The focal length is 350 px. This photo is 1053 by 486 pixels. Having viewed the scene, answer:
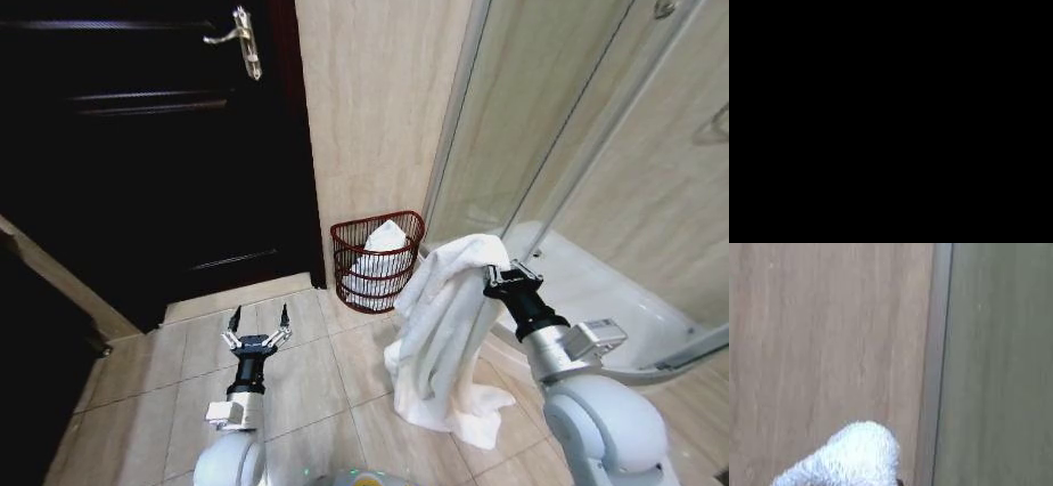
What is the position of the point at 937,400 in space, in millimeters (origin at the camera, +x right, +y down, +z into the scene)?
(98, 59, 770)

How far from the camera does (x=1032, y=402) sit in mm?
533

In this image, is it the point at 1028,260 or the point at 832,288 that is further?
the point at 832,288

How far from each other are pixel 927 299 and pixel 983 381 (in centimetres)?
22.6

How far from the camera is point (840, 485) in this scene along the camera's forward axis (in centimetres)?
16.0

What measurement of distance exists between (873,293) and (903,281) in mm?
74

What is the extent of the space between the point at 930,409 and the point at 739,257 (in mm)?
469

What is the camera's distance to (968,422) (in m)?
0.674

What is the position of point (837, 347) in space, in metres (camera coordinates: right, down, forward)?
(-0.116, -0.027, 0.753)

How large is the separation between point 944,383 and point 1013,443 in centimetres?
22.8

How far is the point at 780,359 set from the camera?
2.356 ft

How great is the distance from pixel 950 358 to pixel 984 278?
0.476 feet

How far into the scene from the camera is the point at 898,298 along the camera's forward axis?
0.794 metres

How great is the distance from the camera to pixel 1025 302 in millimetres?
568

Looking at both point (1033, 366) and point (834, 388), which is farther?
point (834, 388)

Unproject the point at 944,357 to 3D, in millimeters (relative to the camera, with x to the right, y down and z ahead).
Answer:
(114, -11, 770)

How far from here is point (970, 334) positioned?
0.703m

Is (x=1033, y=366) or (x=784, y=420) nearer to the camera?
(x=1033, y=366)

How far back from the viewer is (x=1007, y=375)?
0.588 meters

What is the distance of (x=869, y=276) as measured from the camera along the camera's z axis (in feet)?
2.548

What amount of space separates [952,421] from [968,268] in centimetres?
23.4
